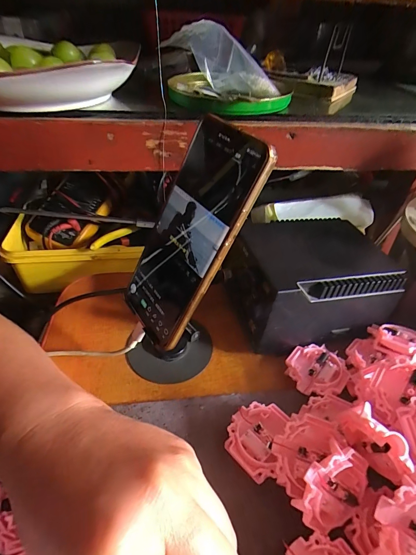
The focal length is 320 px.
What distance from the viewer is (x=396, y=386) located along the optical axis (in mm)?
243

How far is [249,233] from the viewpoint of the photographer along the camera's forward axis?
1.057 ft

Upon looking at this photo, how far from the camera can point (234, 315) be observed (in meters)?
0.342

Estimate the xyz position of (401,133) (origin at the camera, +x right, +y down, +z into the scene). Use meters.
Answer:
(0.204, -0.152, 0.339)

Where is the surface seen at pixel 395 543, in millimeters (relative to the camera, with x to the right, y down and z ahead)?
(99, 140, 169)

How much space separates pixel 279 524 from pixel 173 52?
60.7 centimetres

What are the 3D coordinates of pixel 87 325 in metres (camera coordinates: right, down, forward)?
(-0.126, 0.050, 0.336)

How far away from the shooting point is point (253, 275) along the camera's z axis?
303mm

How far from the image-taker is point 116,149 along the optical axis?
30.7cm

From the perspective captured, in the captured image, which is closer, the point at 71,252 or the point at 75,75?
the point at 75,75

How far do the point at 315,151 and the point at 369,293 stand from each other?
0.159 meters

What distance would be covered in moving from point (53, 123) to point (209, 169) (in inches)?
8.24

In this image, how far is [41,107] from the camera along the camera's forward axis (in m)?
0.275

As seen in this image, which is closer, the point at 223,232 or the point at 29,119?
the point at 223,232

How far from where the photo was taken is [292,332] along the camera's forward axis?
29.6cm

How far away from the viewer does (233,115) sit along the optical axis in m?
0.311

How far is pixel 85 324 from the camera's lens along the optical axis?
338mm

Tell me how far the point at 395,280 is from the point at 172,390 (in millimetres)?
225

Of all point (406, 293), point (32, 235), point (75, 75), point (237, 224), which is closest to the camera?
point (237, 224)

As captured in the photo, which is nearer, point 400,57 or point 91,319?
point 91,319

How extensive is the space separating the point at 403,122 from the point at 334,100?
0.258 feet

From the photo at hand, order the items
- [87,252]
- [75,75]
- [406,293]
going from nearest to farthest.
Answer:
[75,75], [406,293], [87,252]

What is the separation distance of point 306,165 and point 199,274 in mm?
209
